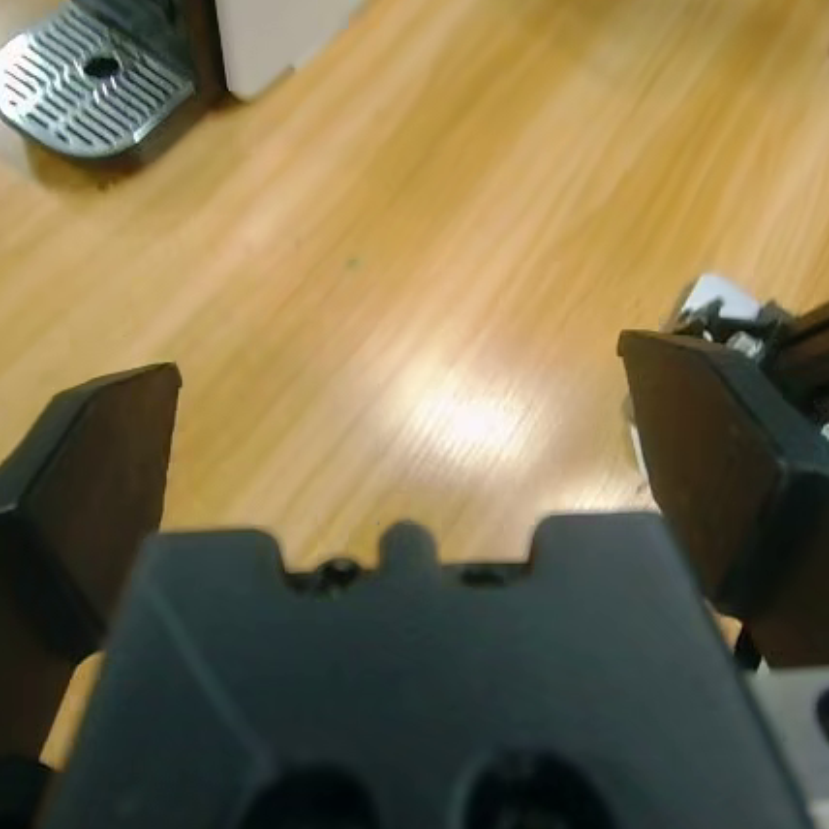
Not the length, the width: how wide is the metal drip grate at (72, 80)?
0.082 metres.
